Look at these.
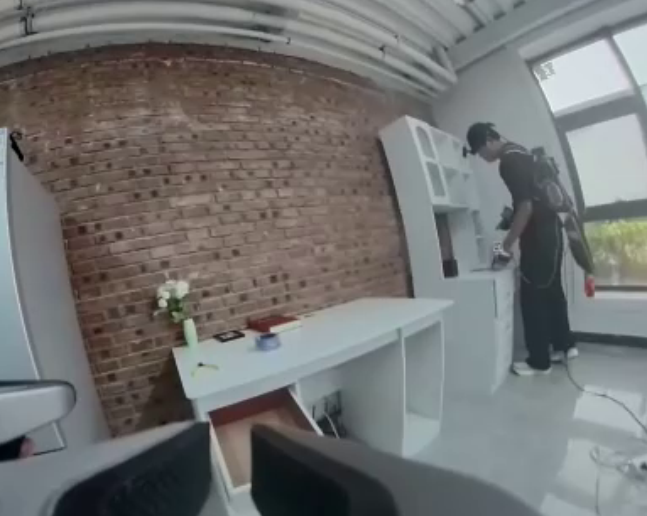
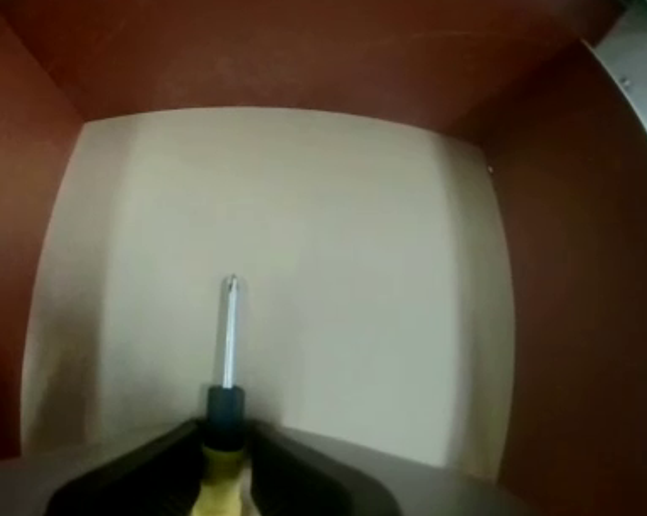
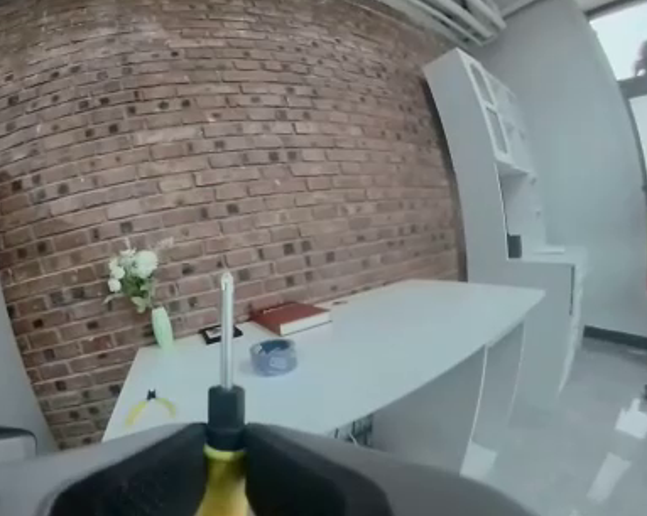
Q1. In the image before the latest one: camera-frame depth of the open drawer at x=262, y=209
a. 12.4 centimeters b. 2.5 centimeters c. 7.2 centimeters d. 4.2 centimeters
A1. a. 12.4 centimeters

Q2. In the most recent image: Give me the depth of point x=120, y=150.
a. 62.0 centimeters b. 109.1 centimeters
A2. a. 62.0 centimeters

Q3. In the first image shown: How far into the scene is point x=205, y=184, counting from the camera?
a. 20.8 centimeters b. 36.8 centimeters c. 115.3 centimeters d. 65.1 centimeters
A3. c. 115.3 centimeters

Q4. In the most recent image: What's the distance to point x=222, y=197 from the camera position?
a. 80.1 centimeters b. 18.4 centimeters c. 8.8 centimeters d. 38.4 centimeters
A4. a. 80.1 centimeters

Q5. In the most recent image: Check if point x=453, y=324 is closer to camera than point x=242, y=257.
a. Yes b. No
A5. a. Yes

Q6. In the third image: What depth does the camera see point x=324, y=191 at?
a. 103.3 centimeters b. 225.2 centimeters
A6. a. 103.3 centimeters

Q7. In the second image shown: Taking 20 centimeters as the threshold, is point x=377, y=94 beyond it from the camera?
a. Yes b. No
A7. b. No

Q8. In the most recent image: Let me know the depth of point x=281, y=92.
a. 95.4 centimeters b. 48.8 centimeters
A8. a. 95.4 centimeters

